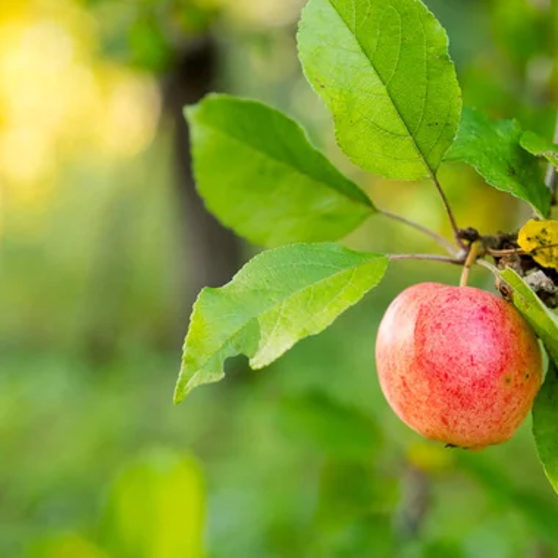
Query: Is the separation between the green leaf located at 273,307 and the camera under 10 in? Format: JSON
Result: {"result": false}
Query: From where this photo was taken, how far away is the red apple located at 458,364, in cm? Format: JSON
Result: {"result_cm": 48.2}
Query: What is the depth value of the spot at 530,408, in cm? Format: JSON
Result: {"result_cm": 50.6}
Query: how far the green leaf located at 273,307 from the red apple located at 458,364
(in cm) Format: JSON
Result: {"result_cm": 7.4}
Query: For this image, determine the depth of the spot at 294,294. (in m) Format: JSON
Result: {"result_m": 0.477}
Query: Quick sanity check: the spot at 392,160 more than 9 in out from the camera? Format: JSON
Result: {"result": true}
